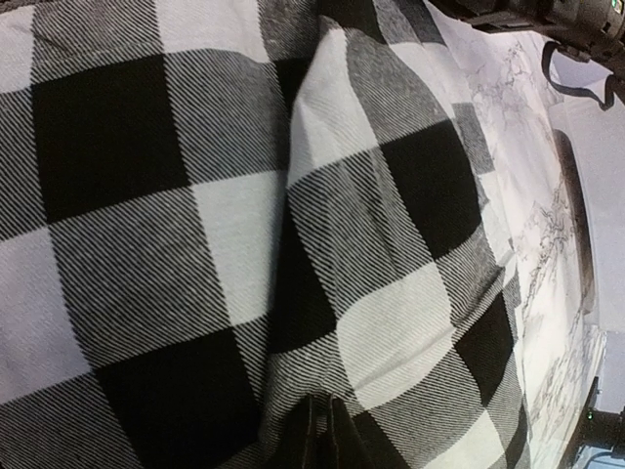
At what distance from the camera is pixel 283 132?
97mm

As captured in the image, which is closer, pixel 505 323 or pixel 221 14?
pixel 221 14

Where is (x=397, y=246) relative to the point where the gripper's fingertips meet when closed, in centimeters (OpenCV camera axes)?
(2.3, -5.1, 0.4)

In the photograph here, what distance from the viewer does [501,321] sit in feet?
0.423

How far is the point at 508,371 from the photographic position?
135 millimetres

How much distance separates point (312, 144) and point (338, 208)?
0.74 inches

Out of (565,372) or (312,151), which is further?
(565,372)

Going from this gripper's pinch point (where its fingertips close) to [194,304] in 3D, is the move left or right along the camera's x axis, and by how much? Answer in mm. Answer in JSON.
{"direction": "left", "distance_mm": 33}

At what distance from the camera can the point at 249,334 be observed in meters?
0.087

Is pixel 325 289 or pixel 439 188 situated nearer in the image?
pixel 325 289

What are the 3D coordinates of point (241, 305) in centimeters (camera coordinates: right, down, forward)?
(-2.1, 1.7, 8.7)

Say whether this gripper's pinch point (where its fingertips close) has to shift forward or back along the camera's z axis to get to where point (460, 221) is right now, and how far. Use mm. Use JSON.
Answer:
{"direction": "forward", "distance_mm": 21}

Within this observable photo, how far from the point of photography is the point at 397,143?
10.1 centimetres

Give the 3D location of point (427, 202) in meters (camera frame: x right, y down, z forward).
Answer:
(0.036, -0.013, 0.105)

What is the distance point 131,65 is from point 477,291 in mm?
141

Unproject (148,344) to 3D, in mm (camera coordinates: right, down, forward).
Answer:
(-43, 26, 73)

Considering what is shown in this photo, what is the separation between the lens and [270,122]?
9.5cm

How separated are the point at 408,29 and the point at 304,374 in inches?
5.63

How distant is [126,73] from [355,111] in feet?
0.221

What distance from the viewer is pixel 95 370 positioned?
0.064 m

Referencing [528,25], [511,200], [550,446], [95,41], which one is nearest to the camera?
[95,41]

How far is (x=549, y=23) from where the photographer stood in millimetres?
98

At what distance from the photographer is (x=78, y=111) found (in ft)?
0.216

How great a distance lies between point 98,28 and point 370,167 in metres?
0.092

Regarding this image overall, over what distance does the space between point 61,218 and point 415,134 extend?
0.360ft

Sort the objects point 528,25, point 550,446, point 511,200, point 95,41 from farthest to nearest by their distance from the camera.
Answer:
point 550,446 → point 511,200 → point 528,25 → point 95,41

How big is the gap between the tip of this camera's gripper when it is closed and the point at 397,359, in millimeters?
29
